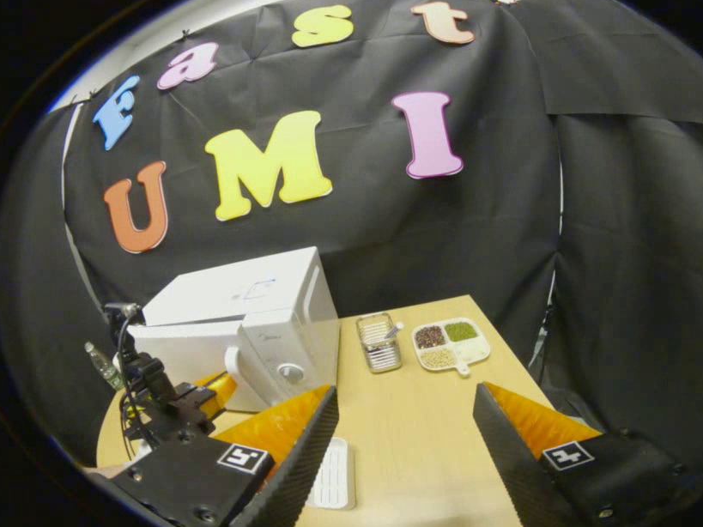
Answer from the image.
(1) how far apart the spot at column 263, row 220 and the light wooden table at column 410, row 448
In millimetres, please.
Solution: 731
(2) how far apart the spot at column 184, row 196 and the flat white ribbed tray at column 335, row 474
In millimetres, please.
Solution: 864
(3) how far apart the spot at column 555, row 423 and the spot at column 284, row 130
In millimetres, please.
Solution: 848
